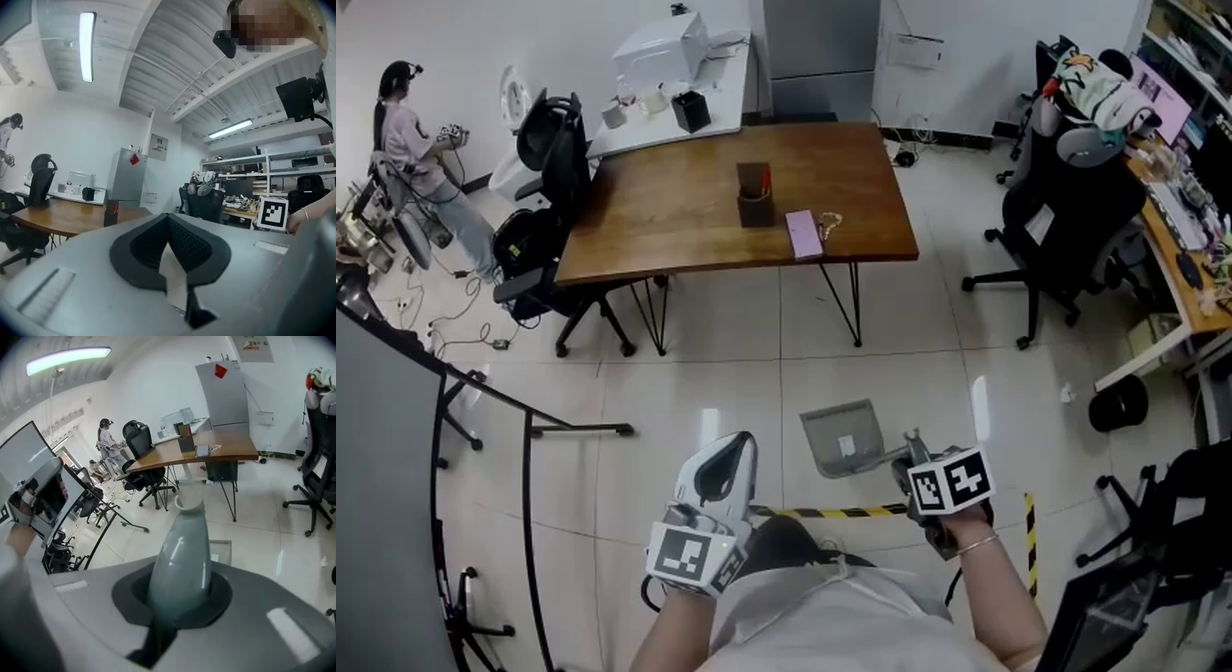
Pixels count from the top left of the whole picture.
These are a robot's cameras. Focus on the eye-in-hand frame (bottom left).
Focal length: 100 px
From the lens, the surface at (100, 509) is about 1.8 m away.
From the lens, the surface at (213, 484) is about 1.3 m away.
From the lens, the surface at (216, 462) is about 1.1 m away.
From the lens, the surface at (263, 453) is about 1.2 m away.
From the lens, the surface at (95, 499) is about 1.6 m away.
